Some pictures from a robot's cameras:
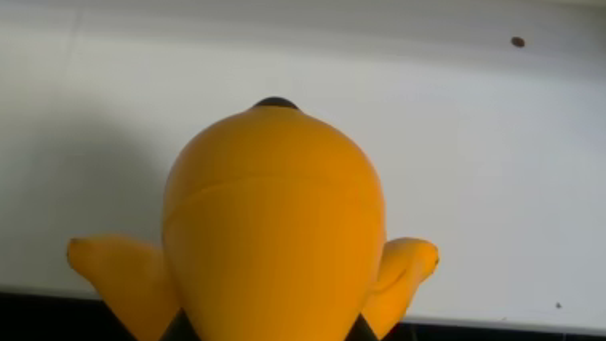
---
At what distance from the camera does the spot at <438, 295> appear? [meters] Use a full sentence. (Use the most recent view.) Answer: Measured from the camera, the spot at <438, 295> is 0.230 meters away.
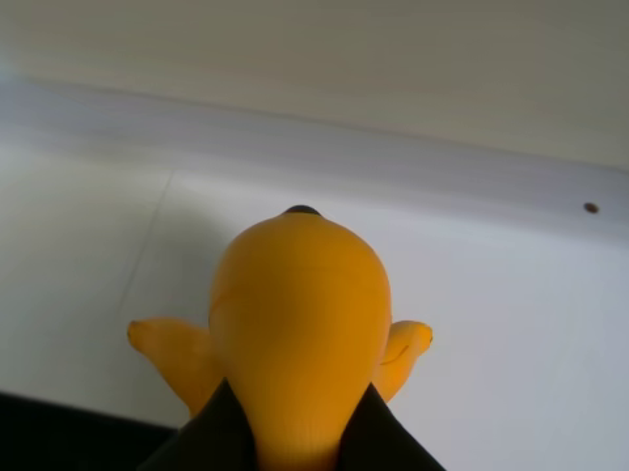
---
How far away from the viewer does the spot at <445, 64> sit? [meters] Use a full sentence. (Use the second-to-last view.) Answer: Relative to the camera, the spot at <445, 64> sits at a depth of 0.293 meters.
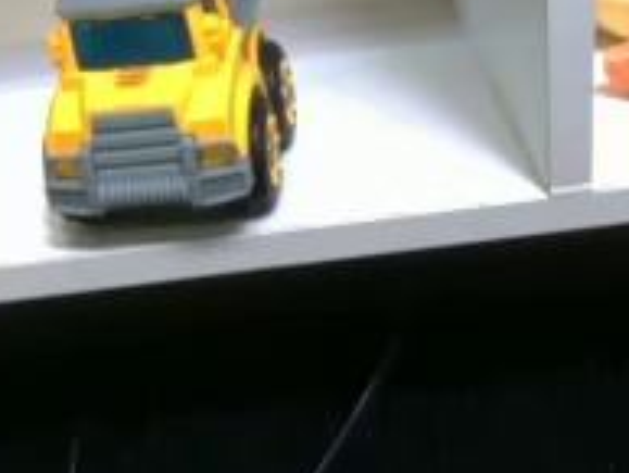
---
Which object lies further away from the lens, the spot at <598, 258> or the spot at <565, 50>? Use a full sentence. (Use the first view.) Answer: Of the spot at <598, 258> and the spot at <565, 50>, the one with the larger depth is the spot at <565, 50>.
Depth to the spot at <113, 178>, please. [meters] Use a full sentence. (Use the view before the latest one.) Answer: The camera depth at the spot at <113, 178> is 0.240 meters.
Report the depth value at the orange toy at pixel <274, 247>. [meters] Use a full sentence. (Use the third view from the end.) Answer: By my estimate, the orange toy at pixel <274, 247> is 0.078 meters from the camera.
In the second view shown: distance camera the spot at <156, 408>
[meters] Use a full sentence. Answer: The distance between the lens and the spot at <156, 408> is 0.178 meters.
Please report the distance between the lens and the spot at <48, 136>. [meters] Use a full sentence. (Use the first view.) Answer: The spot at <48, 136> has a depth from the camera of 0.233 meters.
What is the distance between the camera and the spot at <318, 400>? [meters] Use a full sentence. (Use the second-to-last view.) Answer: Relative to the camera, the spot at <318, 400> sits at a depth of 0.071 meters.
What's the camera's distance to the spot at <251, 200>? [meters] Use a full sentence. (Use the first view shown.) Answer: Seen from the camera, the spot at <251, 200> lies at a depth of 0.081 meters.
